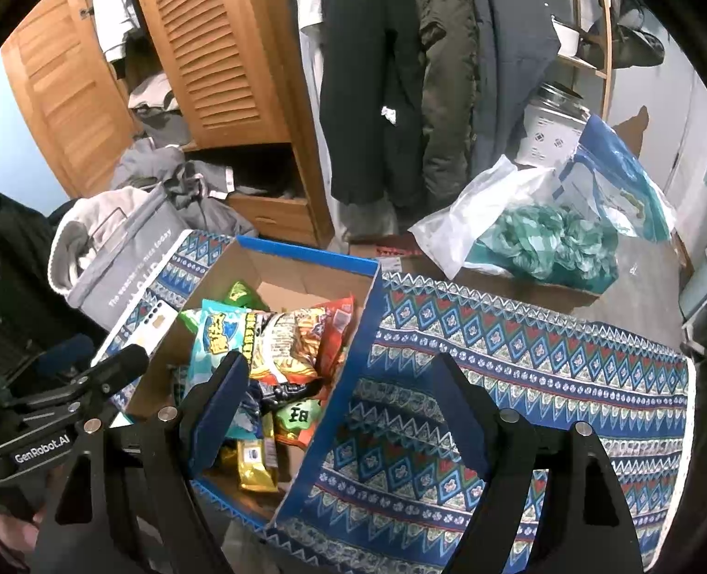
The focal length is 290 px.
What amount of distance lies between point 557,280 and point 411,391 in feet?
1.243

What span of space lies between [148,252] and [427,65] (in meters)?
0.690

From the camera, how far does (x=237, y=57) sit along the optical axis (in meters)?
0.478

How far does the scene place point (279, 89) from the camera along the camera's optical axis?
547 mm

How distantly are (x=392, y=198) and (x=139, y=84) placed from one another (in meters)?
1.139

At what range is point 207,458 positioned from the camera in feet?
0.226

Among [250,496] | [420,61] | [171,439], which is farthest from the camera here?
[420,61]

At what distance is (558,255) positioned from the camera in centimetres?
40.5

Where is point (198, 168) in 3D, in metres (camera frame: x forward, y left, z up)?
(0.879, 0.570, 0.439)

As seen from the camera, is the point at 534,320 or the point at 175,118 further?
the point at 175,118

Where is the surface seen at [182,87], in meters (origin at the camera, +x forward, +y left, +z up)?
(0.580, 0.499, 0.597)

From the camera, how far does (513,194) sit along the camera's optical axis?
1.519 feet

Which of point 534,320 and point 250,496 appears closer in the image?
point 250,496

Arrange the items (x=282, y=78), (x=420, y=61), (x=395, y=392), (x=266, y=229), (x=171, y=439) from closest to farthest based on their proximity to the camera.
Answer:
(x=171, y=439), (x=395, y=392), (x=420, y=61), (x=282, y=78), (x=266, y=229)

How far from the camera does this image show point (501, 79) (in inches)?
13.04

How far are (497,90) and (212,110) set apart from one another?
73.5 centimetres

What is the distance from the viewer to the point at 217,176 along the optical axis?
0.906m

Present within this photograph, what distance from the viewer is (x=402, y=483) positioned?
0.269 meters

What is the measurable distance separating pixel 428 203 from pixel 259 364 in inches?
18.11

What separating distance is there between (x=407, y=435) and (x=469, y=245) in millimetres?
338

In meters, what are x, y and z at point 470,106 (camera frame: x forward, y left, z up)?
(0.373, -0.196, 0.295)

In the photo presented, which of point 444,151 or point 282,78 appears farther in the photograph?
point 282,78

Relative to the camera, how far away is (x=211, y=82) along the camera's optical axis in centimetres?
55.6
